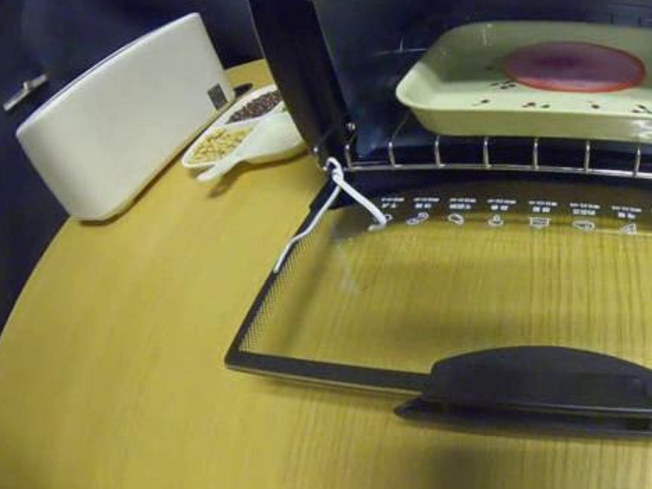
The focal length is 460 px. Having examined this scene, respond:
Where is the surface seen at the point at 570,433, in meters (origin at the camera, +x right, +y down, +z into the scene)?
(0.085, 0.079, 0.134)

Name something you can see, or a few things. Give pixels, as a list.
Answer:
- round wooden table (87,425)
- white rectangular container (121,119)

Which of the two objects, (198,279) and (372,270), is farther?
(198,279)

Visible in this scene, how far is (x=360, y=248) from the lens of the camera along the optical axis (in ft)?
0.815

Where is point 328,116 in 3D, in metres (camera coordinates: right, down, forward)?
(-0.005, -0.077, 0.238)

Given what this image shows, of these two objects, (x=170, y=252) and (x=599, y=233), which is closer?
(x=599, y=233)

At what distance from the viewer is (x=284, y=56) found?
0.213 metres

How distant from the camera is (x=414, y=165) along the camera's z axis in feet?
0.760

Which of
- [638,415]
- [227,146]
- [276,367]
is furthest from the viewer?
[227,146]

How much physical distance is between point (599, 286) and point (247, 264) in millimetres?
201

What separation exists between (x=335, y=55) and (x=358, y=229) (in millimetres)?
111

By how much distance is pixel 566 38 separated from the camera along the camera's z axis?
0.231m

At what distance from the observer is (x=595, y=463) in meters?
0.127

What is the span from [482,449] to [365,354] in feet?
0.230

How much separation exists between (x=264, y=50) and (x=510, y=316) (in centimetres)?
19.3

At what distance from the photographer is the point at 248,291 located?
0.869 feet

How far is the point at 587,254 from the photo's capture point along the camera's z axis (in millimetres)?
191

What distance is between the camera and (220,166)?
1.177 feet
